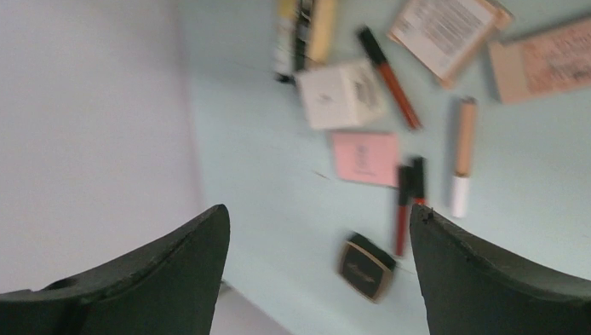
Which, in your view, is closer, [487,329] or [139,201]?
[487,329]

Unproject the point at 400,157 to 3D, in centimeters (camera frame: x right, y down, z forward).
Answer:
(10.2, -1.0, 34.8)

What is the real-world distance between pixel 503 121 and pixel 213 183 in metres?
0.465

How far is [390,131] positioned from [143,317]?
0.987ft

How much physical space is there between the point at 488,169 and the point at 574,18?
0.123 meters

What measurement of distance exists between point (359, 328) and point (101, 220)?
400mm

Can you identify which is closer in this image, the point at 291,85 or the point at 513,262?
the point at 513,262

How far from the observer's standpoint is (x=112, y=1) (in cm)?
47.0

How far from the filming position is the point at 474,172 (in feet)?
0.991

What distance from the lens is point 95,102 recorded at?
495mm

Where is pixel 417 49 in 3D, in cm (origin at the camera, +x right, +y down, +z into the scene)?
(10.0, -9.6, 29.1)

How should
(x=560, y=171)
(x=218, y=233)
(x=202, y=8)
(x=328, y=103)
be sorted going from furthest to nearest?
1. (x=202, y=8)
2. (x=328, y=103)
3. (x=560, y=171)
4. (x=218, y=233)

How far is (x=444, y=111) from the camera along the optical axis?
303mm

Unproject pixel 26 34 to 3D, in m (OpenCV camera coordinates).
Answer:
(-0.295, -0.146, 0.423)

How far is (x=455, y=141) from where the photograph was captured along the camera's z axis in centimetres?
30.5

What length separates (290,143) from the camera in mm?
454

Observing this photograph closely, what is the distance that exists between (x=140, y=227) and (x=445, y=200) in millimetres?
478

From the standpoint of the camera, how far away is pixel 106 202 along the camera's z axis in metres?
0.551

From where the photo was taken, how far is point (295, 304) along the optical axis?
0.570 meters

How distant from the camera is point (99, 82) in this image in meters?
0.490

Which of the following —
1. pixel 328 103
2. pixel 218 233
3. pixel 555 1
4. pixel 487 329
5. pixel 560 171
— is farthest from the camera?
pixel 328 103

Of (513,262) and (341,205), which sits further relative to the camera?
(341,205)

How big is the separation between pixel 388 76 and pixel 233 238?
0.421 m
